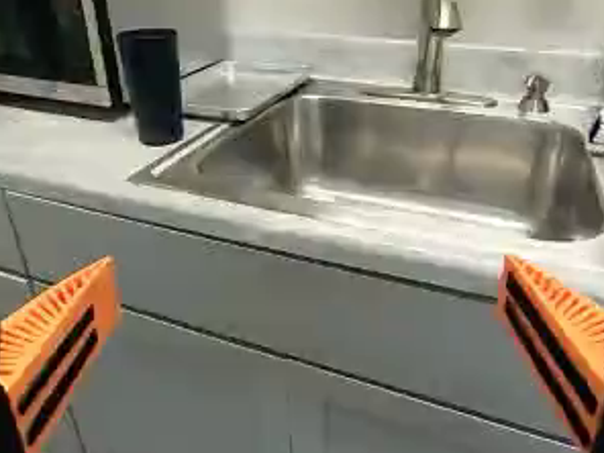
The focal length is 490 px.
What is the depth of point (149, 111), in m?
0.759
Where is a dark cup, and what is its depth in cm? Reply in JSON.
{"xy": [147, 49], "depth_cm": 72.3}
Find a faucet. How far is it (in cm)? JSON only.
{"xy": [437, 19], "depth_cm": 90.3}
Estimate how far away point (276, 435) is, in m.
0.721
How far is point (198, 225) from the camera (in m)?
0.606
